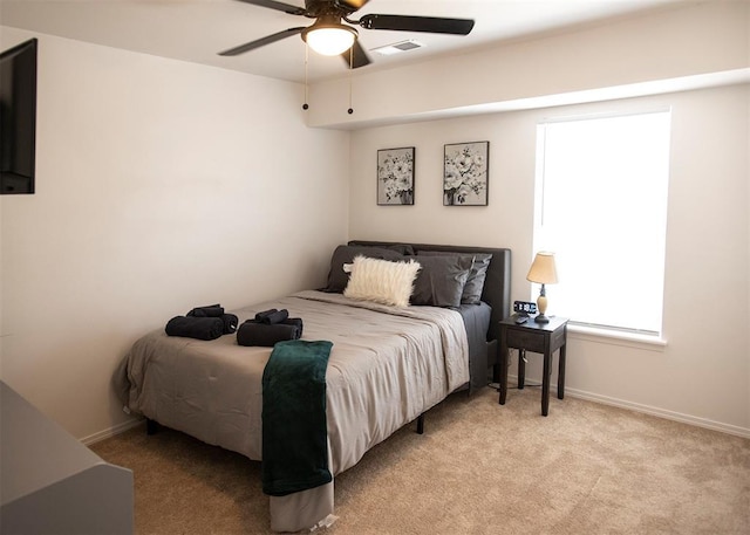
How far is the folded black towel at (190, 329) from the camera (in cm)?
302.1
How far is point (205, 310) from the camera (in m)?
3.260
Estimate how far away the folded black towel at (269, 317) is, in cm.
297.0
